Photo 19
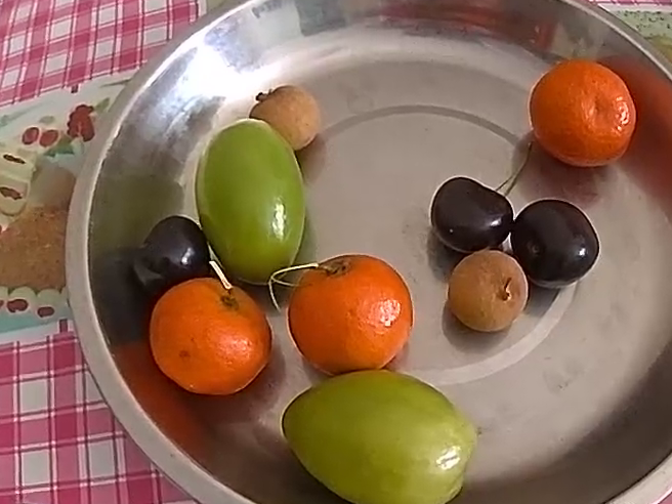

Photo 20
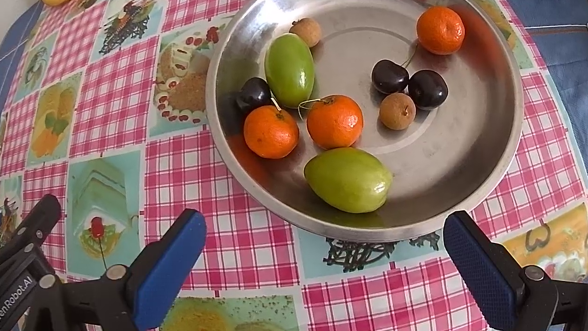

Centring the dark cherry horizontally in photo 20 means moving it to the left.
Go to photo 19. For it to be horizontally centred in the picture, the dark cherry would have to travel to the left.
